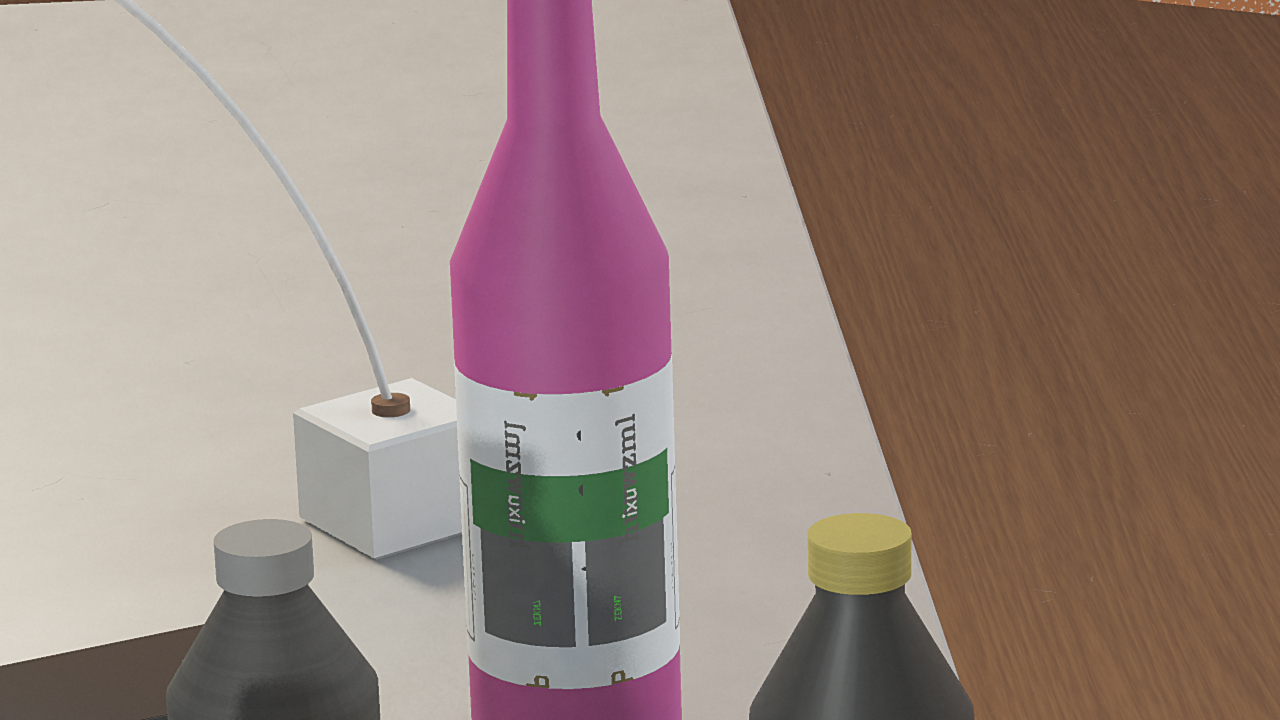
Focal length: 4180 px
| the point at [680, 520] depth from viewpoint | 1.71 m. |
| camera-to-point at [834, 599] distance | 1.20 m. |
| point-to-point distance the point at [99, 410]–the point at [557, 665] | 0.45 m. |
